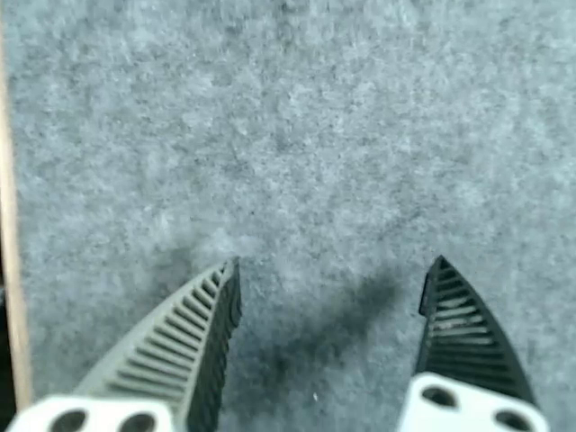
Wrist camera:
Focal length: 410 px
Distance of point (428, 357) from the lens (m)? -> about 0.088 m
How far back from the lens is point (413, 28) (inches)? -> about 5.9 in
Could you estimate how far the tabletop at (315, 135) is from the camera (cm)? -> about 14.5 cm
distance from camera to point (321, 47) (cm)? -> about 14.4 cm
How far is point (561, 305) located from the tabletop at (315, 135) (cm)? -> about 12.3 cm
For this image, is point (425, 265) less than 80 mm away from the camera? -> no
